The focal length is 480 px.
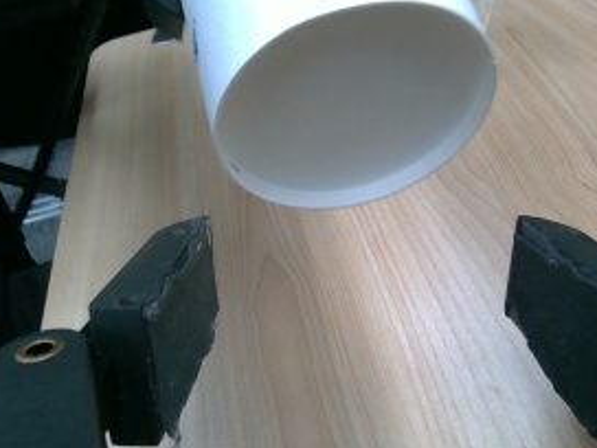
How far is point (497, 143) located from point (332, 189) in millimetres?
214

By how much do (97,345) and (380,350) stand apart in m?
0.167

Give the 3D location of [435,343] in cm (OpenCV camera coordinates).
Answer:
(6.2, 5.4, 21.1)

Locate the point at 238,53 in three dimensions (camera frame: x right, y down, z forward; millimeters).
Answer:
(-10, -28, 79)

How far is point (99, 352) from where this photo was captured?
2.63 inches

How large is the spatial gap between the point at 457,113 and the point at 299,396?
15.3cm

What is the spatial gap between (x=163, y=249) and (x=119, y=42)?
450mm

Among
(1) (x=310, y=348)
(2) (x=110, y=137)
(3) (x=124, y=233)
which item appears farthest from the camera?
(2) (x=110, y=137)

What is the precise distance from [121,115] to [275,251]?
0.200m

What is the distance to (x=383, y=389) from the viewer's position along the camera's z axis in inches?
7.99

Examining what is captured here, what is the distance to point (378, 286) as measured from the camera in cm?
23.7

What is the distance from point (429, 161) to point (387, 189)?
12 millimetres

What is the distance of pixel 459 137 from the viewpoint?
0.099 metres

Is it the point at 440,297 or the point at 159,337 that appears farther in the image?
the point at 440,297

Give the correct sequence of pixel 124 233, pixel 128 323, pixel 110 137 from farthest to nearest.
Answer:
pixel 110 137, pixel 124 233, pixel 128 323

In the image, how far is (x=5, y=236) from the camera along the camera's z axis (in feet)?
1.315

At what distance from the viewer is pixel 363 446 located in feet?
0.622

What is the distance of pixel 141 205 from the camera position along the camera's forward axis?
309 mm

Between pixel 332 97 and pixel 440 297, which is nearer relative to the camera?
pixel 332 97

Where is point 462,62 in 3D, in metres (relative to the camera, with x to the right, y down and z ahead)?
(0.030, -0.030, 0.086)

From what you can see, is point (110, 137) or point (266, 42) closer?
point (266, 42)

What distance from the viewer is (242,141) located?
0.092 m

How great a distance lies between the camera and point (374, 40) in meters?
0.081
